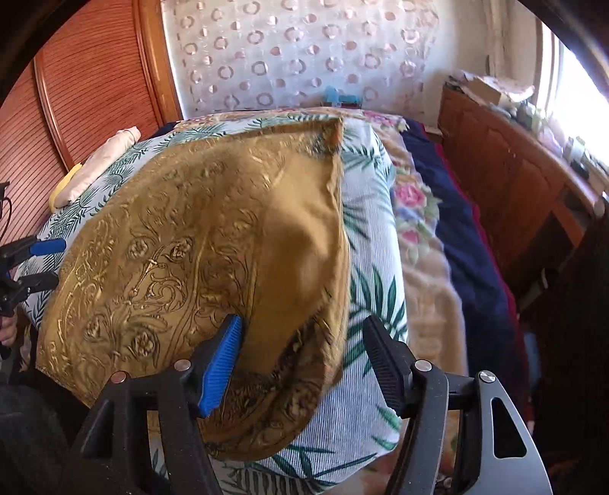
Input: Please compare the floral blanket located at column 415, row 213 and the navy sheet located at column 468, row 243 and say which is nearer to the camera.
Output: navy sheet
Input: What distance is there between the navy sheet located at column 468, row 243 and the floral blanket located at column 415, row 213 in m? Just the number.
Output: 0.168
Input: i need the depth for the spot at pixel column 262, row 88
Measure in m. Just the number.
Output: 1.605
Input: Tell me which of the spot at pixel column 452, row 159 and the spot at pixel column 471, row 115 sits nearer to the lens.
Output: spot at pixel column 471, row 115
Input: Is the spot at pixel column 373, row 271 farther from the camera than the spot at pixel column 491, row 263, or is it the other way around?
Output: spot at pixel column 491, row 263
